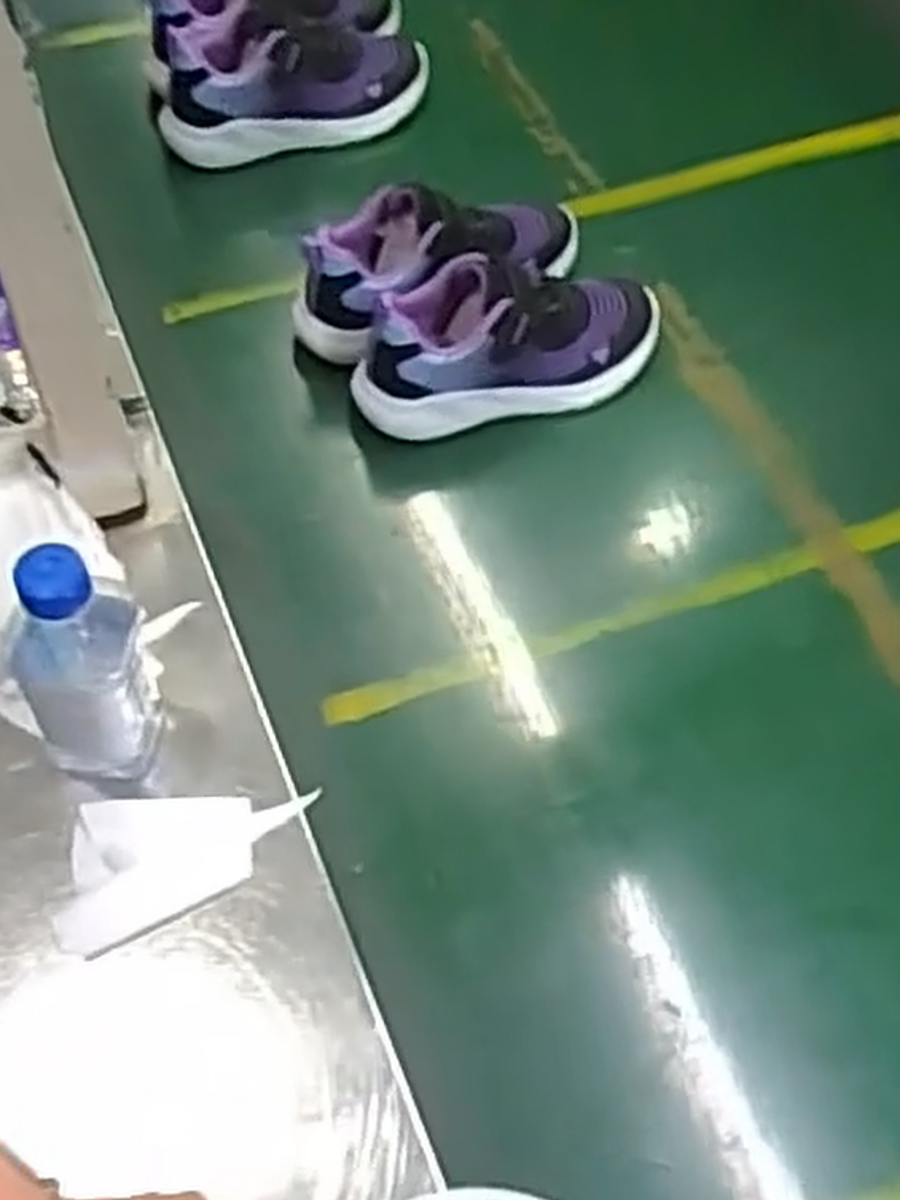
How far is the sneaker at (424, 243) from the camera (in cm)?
83.8
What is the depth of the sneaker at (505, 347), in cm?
82.0
